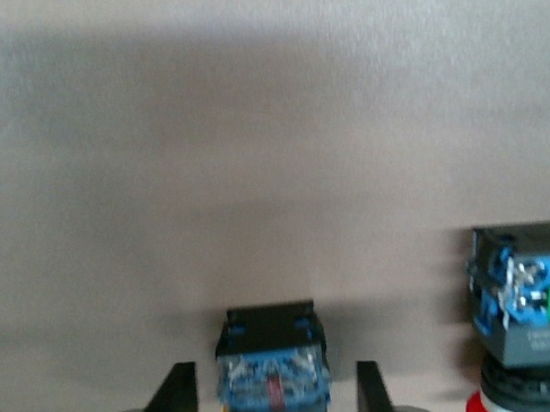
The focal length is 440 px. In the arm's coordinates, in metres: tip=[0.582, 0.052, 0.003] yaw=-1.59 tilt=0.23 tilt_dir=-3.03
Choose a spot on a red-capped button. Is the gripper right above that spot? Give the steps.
Red-capped button: at (539, 312)
Going straight down, the gripper lands at: (275, 380)
Offset right in the picture: about 0.080 m
Offset up in the picture: about 0.042 m
Picture right, in the arm's axes = (cos(yaw), sin(yaw)) = (cos(-1.59), sin(-1.59)) = (-0.019, -1.000)
Picture up, in the arm's axes = (-sin(yaw), cos(yaw)) = (1.000, -0.019)
Move = offset right * picture right + offset up * picture up = 0.080 * (-0.019, -1.000) + 0.042 * (1.000, -0.019) = (0.040, -0.081) m
Target = tip + move = (0.582, 0.052) + (0.040, -0.081) = (0.622, -0.029) m
Length of the move = sqrt(0.040^2 + (-0.081)^2) = 0.090 m
Lined up (within 0.02 m)? 0.090 >= 0.02, so no
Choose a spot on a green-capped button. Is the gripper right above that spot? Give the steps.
Green-capped button: at (273, 385)
Going straight down, the gripper lands at: (275, 380)
Offset right in the picture: about 0.001 m
Offset up in the picture: about 0.021 m
Picture right, in the arm's axes = (cos(yaw), sin(yaw)) = (cos(-1.59), sin(-1.59)) = (-0.019, -1.000)
Picture up, in the arm's axes = (-sin(yaw), cos(yaw)) = (1.000, -0.019)
Move = offset right * picture right + offset up * picture up = 0.001 * (-0.019, -1.000) + 0.021 * (1.000, -0.019) = (0.021, -0.001) m
Target = tip + move = (0.582, 0.052) + (0.021, -0.001) = (0.603, 0.051) m
Length of the move = sqrt(0.021^2 + (-0.001)^2) = 0.021 m
Lined up (within 0.02 m)? 0.021 >= 0.02, so no
